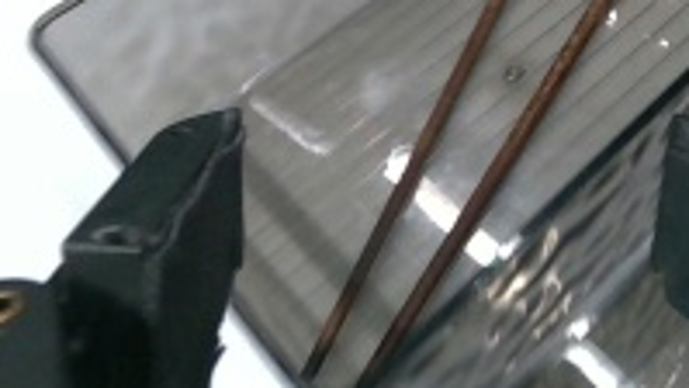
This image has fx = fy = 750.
The camera sees pixel column 309, row 64 at a depth of 299 millimetres.
The straight-line distance between pixel column 396, row 109 and pixel column 486, row 32 is 47 millimetres.
The estimated depth of pixel column 448, row 337 from the camera is 156 millimetres.
From the viewpoint of this photo, pixel column 507, row 133 is 261 millimetres away.
The camera is separated from pixel column 8, row 112 by 323 millimetres.
The distance between the camera and pixel column 313, row 22 comes out to 299 millimetres.
